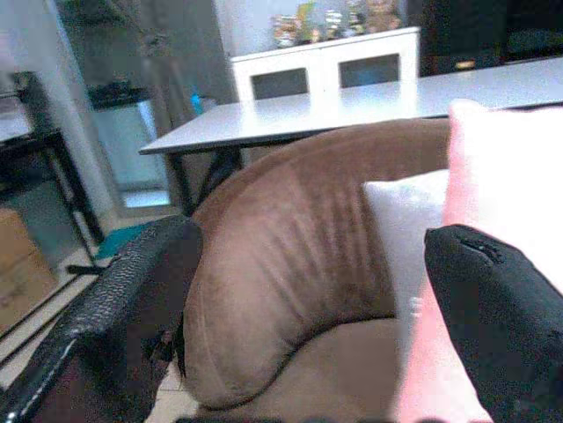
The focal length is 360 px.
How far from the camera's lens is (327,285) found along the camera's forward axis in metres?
0.71

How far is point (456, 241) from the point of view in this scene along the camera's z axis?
0.284 ft

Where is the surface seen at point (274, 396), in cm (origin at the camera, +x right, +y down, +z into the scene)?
(-2.3, 31.6, 60.9)

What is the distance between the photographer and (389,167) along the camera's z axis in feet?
2.30

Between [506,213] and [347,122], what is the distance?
0.62 m

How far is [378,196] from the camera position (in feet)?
2.09

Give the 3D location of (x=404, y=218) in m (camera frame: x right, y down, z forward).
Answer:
(0.187, 0.012, 0.582)

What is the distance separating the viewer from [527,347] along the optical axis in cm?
6.4

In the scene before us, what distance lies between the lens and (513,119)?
1.037ft

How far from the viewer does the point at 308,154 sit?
0.73 metres

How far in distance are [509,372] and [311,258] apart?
2.057 ft

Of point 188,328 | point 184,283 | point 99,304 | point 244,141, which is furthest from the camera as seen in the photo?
point 244,141

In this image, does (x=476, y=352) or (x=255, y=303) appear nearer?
(x=476, y=352)

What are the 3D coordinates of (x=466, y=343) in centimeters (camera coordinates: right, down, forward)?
(4.1, 3.1, 8.3)

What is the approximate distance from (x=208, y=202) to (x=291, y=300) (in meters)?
0.24

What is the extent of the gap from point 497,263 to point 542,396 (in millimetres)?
24

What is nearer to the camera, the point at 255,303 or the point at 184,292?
the point at 184,292

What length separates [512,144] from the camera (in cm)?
30.2

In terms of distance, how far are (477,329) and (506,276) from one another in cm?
1.5

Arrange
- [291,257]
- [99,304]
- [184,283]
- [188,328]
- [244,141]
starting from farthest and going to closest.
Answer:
[244,141], [291,257], [188,328], [184,283], [99,304]

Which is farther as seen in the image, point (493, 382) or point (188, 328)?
point (188, 328)

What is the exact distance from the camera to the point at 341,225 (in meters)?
0.70

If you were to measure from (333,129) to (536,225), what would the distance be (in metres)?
0.61
